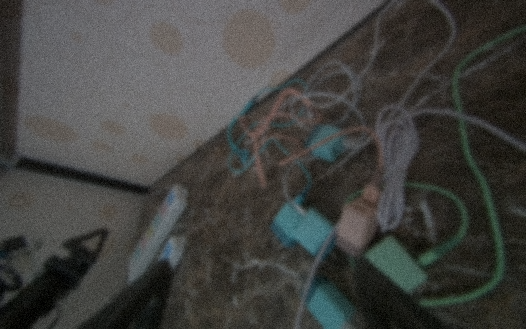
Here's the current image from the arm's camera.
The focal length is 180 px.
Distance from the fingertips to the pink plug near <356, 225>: 0.129 m.
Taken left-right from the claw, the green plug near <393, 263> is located 0.124 m right.
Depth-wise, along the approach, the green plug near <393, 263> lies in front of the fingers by 0.050 m.
